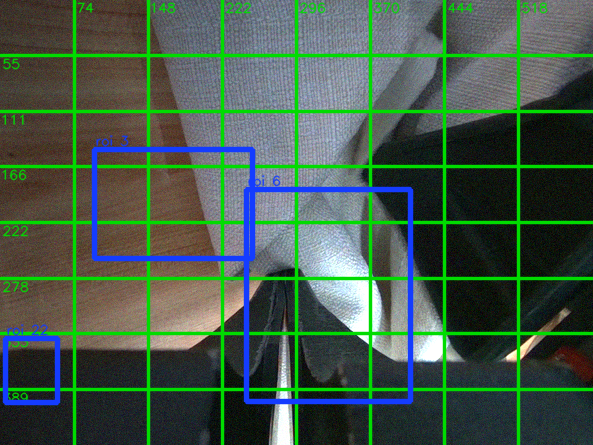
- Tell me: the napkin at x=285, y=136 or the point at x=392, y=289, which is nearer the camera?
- Of the napkin at x=285, y=136 and the point at x=392, y=289, the shallower in depth is the napkin at x=285, y=136.
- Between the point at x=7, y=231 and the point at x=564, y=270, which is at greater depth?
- Of the point at x=7, y=231 and the point at x=564, y=270, the more distant from the viewpoint is the point at x=7, y=231.
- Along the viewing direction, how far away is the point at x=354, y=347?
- The point at x=354, y=347 has a depth from the camera of 8.0 centimetres.
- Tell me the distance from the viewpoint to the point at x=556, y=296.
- The depth at the point at x=556, y=296 is 8.2 centimetres.
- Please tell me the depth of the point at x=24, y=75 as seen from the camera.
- The camera is separated from the point at x=24, y=75 by 9.1 centimetres.
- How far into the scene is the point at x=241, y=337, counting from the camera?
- The z-distance from the camera to the point at x=241, y=337 is 8.3 centimetres.
